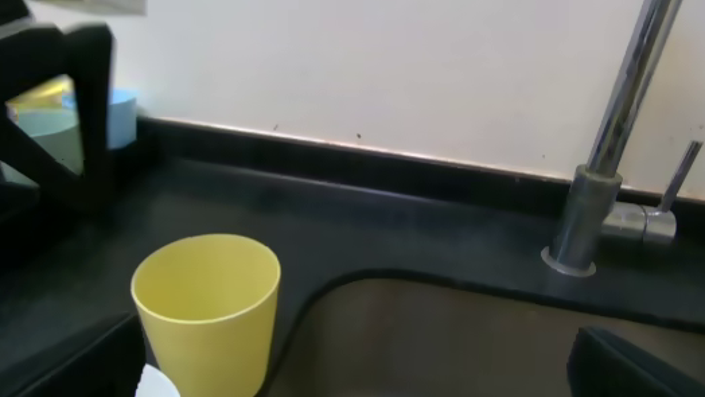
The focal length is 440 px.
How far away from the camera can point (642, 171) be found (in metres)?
0.467

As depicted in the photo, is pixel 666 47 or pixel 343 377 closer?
pixel 343 377

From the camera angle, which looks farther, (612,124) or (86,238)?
(86,238)

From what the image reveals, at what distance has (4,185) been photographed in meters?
0.379

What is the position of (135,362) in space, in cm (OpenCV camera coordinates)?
(-4.6, 3.4, 9.3)

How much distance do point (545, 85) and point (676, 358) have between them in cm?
27.5

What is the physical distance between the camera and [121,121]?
0.477m

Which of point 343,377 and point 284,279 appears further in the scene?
point 284,279

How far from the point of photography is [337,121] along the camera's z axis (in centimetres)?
51.0

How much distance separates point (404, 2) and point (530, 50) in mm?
137

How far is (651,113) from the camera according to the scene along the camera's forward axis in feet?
1.446

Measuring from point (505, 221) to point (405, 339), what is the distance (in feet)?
0.604

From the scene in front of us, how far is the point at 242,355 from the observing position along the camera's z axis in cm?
23.5

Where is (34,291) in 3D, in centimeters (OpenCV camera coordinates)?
(-23.6, 6.9, 33.1)

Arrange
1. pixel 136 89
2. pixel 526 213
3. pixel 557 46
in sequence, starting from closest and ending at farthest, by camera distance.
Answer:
pixel 557 46 → pixel 526 213 → pixel 136 89

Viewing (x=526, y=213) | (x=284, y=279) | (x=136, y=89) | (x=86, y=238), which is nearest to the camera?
(x=284, y=279)

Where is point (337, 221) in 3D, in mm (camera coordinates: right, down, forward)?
(-15, 23, 448)

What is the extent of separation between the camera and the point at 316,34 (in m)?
0.472

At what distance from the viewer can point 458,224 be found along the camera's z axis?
46.1 centimetres

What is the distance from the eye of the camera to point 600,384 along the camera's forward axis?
0.083 m

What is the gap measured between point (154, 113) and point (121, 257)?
242mm

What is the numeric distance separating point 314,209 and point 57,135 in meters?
0.242

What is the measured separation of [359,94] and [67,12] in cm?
35.6
